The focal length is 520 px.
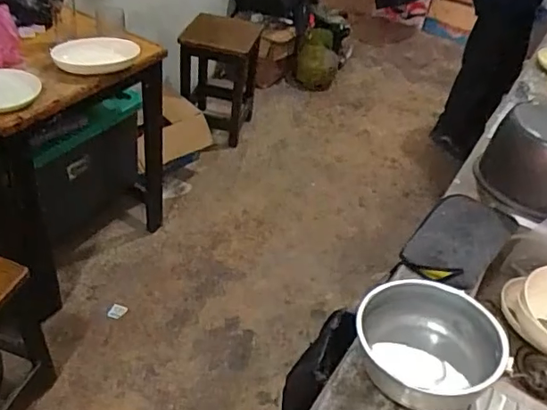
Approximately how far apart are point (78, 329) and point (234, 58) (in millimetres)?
1112

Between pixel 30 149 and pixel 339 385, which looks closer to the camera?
pixel 339 385

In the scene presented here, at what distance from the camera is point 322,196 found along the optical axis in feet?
6.944

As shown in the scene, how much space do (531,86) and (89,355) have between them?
1450 millimetres

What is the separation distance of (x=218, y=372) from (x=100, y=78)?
0.900 m

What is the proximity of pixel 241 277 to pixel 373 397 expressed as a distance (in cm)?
112.2

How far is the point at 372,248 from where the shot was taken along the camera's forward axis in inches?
76.18

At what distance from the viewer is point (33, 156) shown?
1.370 meters

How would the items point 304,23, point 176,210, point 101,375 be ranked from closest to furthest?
point 101,375 < point 176,210 < point 304,23

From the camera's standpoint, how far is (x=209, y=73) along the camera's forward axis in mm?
2085

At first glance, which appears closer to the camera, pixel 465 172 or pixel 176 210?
pixel 465 172

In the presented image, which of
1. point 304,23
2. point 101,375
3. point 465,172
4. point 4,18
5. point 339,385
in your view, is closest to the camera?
point 339,385

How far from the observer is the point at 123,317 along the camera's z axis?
5.284ft

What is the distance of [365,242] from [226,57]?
87.4 cm

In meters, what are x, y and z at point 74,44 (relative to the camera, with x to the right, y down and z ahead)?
(-0.488, -0.395, 1.261)

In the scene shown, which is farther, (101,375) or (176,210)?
(176,210)

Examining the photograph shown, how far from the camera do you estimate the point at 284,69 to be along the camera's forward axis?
249.5 centimetres

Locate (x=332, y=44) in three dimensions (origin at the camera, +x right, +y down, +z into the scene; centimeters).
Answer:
(29.0, -79.8, 261.7)

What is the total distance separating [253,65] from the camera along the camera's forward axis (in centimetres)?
245.5

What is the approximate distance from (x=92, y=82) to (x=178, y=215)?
28.81 inches

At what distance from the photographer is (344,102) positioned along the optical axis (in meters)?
2.568

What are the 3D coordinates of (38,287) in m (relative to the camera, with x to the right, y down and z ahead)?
(-0.688, 0.242, 1.488)

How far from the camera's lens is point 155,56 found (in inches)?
54.84
